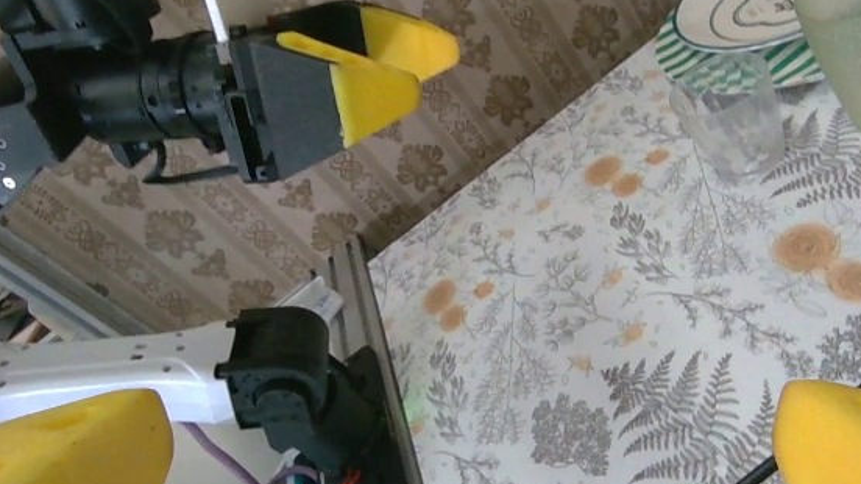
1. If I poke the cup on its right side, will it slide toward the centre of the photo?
yes
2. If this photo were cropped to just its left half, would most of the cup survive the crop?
no
